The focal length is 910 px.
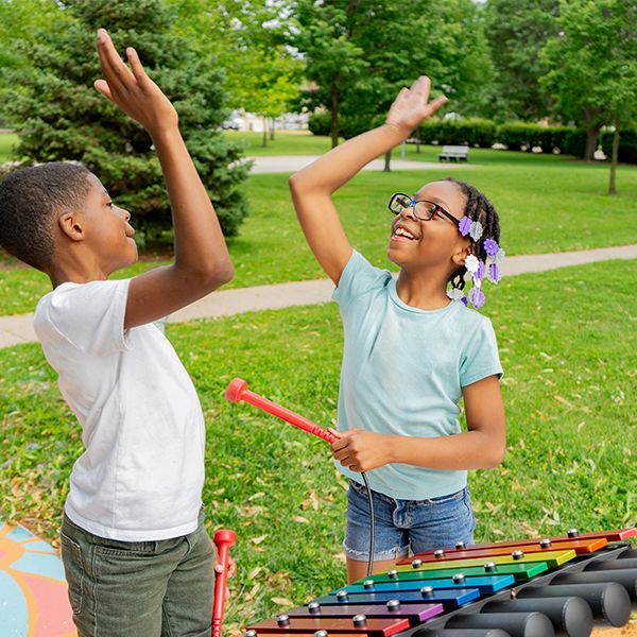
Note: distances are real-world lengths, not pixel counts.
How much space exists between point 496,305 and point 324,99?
54.6 feet

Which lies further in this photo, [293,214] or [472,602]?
[293,214]

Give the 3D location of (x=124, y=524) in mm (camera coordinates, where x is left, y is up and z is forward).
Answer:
(456, -486, 2146)

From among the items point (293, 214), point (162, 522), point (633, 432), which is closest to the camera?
point (162, 522)

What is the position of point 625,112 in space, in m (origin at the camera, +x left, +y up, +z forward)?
(-6.77, 4.55, 20.09)

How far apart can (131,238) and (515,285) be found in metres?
8.56

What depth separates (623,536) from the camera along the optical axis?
2.08 metres

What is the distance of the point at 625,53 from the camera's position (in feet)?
66.1

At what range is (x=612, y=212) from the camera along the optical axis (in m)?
18.2

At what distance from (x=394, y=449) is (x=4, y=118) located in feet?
37.4

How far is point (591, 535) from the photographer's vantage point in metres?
2.15

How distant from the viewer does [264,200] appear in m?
19.4

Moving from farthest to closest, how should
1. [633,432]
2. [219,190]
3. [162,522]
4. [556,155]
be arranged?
1. [556,155]
2. [219,190]
3. [633,432]
4. [162,522]

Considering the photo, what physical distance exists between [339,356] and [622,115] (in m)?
15.2

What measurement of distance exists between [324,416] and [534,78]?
1678 inches

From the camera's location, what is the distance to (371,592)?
2.02m

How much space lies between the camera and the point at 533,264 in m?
12.0

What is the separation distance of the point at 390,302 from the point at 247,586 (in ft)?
6.66

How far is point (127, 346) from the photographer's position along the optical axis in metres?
1.99

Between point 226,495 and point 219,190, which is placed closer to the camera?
point 226,495

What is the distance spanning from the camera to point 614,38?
1988 centimetres

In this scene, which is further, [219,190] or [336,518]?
[219,190]

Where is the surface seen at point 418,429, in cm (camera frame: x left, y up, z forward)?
(-27, -30, 249)
